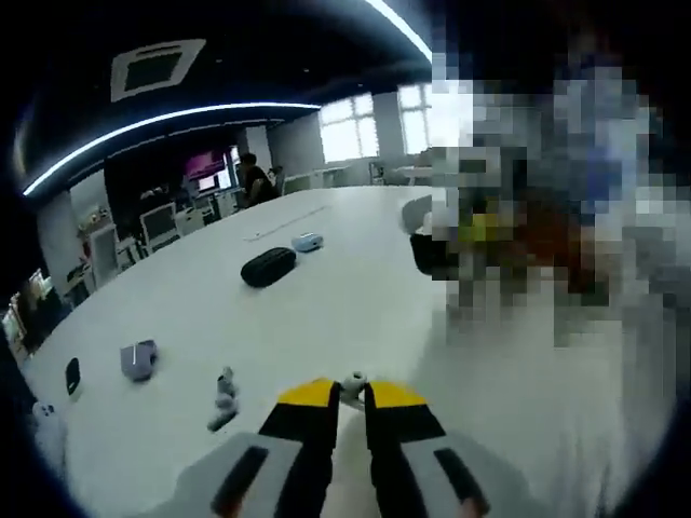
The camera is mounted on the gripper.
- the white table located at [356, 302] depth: 24.2 cm.
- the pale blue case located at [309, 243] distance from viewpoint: 38.8 cm.
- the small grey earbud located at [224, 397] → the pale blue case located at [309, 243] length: 29.2 cm.
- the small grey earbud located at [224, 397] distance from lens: 13.8 cm.
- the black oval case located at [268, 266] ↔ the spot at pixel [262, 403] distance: 20.4 cm.
